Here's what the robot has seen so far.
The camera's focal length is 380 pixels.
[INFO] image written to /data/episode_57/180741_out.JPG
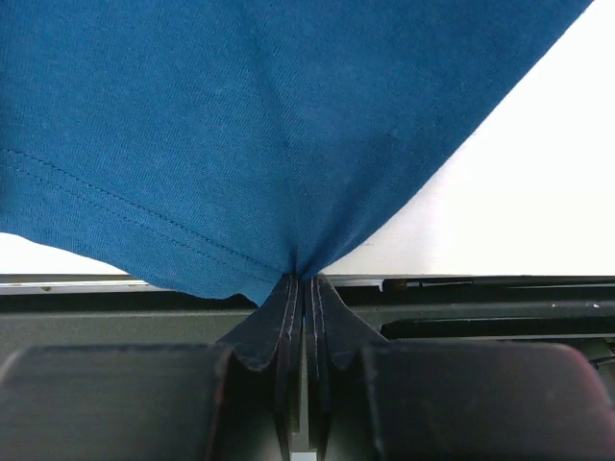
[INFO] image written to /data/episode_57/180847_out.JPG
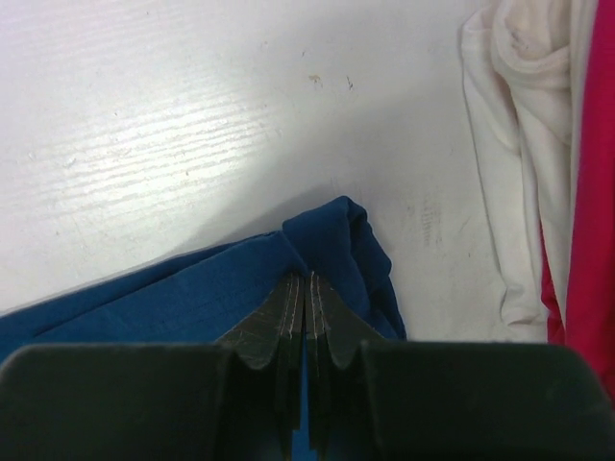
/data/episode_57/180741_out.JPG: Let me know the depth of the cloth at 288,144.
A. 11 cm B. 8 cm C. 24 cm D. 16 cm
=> A.
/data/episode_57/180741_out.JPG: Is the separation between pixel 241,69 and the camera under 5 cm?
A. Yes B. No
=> B.
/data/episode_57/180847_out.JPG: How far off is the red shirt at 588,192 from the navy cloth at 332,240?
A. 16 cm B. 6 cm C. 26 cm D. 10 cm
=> D.
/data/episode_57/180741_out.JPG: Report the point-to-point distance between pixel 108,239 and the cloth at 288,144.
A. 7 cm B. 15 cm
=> A.
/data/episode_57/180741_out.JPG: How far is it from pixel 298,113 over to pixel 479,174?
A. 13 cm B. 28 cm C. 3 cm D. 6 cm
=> D.
